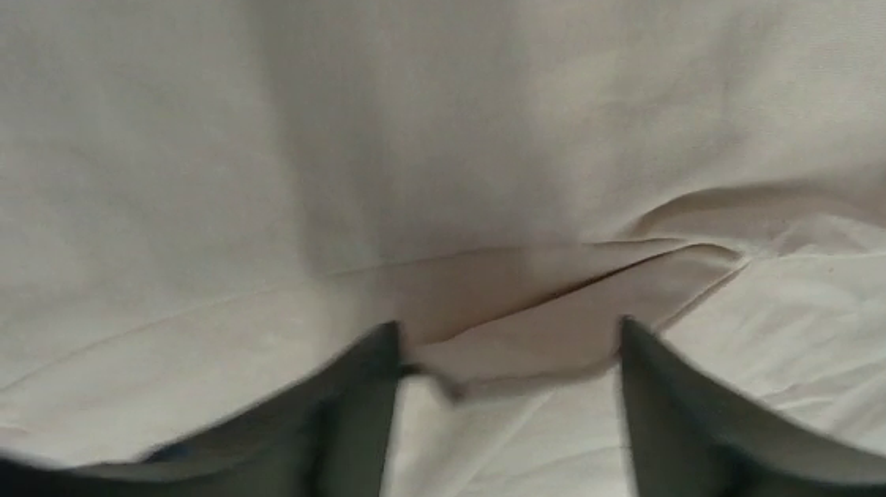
(1) Where along the depth axis is the tan cloth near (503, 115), counting from the camera, in millimeters?
Solution: It's 148mm away.
(2) Sideways move to line up with the tan cloth, please. Answer in millimeters.
Solution: 1mm left, roughly.
